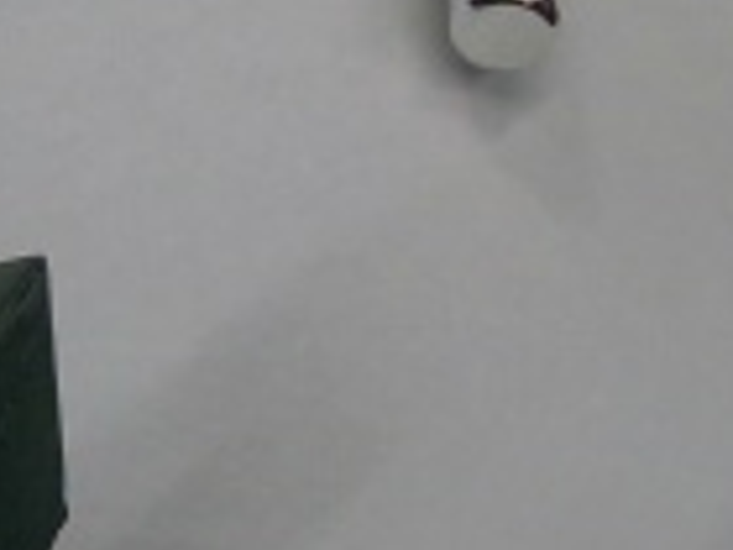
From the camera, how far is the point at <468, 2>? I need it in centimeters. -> 19.3 centimeters
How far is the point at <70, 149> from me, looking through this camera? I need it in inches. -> 6.8 inches
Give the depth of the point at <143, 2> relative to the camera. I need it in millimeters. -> 192 millimeters
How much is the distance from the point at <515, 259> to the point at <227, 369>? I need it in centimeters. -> 5.6 centimeters
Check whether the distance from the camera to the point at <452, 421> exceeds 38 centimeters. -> no
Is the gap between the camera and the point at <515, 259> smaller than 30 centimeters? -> yes
